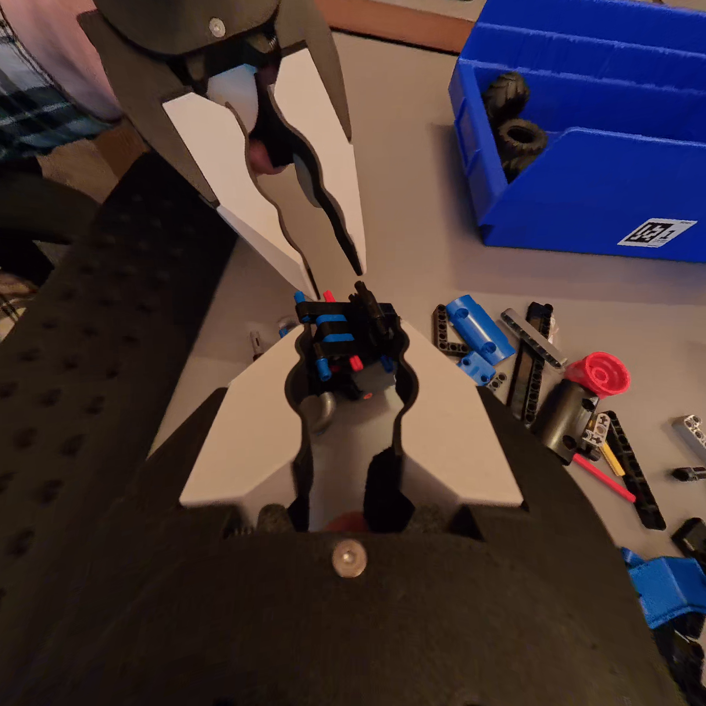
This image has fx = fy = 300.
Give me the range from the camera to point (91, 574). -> Depth: 5.0 cm.
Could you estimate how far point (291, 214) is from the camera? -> It's roughly 26.0 cm from the lens.
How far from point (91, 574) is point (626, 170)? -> 30.2 cm or so.
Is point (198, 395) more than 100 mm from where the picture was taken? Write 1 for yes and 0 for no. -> 1
